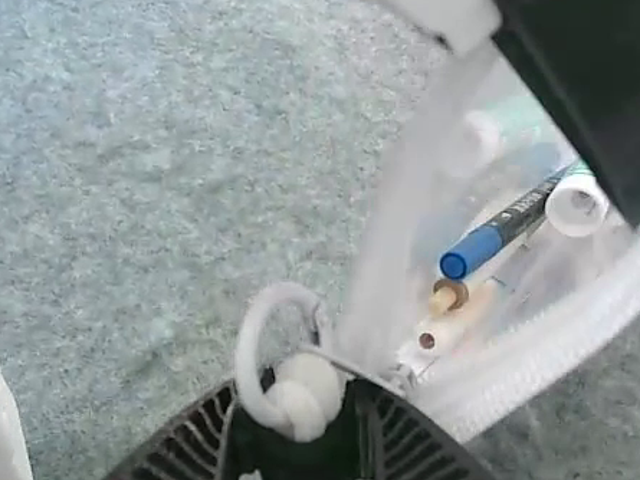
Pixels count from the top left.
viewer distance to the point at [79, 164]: 0.347 m
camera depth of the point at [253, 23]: 0.438 m
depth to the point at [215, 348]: 0.292 m
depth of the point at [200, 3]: 0.443 m
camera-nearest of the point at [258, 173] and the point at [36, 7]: The point at [258, 173]
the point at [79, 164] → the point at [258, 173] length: 0.092 m
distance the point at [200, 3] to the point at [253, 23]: 0.039 m
